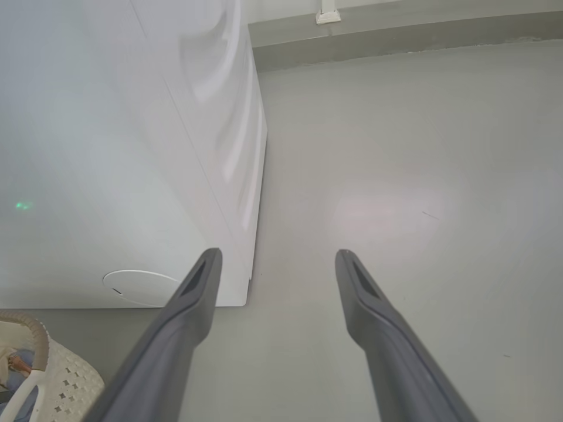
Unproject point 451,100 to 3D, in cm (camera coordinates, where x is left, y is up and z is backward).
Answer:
(-39.0, 25.3, -68.7)

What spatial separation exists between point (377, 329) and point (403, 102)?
747mm

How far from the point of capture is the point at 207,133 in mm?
291

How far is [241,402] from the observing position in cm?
32.7

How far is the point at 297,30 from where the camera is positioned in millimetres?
941

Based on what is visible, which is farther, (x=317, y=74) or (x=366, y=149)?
(x=317, y=74)

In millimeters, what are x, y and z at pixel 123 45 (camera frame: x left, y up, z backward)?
(88, 93, -162)

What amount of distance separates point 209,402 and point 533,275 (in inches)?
17.80

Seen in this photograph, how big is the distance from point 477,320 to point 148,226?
394 millimetres

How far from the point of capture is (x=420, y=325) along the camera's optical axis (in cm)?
35.8

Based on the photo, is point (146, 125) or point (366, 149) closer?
point (146, 125)

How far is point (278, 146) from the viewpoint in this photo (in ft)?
2.19

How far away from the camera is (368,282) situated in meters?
0.09

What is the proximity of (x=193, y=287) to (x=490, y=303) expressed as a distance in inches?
16.31

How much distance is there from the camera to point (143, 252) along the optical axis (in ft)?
0.93

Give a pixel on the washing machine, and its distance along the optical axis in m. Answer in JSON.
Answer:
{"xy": [71, 147], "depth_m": 0.189}

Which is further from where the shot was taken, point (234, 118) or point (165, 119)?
point (234, 118)

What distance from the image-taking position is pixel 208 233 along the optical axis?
268 mm
